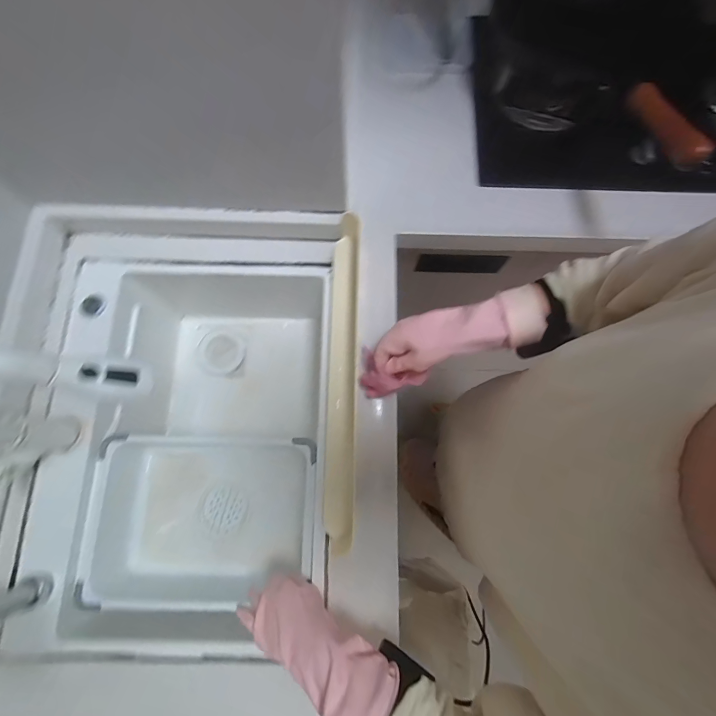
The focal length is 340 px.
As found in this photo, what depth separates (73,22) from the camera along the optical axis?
0.50m

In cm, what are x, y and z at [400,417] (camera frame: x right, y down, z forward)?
(16.3, 22.6, 130.9)

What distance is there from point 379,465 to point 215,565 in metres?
0.34

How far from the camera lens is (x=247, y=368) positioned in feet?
2.61

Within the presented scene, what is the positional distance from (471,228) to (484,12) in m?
0.48

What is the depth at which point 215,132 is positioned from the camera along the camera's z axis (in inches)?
23.86

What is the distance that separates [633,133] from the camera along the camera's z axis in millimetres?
625

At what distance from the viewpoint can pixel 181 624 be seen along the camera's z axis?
50.3cm

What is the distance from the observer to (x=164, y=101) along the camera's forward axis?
22.62 inches

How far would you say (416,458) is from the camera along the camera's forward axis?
1.13 m

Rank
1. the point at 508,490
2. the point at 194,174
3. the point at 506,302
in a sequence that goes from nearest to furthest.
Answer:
the point at 508,490 → the point at 506,302 → the point at 194,174

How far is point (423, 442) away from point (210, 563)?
2.595 ft

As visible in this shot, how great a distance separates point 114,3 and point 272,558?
34.51 inches

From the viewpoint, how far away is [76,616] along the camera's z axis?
0.49 metres

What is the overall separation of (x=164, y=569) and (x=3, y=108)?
0.80m

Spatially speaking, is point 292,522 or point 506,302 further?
point 292,522

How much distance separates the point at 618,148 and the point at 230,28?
71.0 centimetres

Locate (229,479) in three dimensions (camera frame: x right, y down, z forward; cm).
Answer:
(-24.3, 23.0, 64.8)

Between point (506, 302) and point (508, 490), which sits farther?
point (506, 302)

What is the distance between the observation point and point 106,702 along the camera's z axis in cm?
61.3

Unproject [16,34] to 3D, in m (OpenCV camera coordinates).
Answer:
(-0.503, -0.475, 0.504)

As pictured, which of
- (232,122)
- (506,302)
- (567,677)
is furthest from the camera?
(232,122)

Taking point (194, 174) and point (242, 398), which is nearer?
point (194, 174)
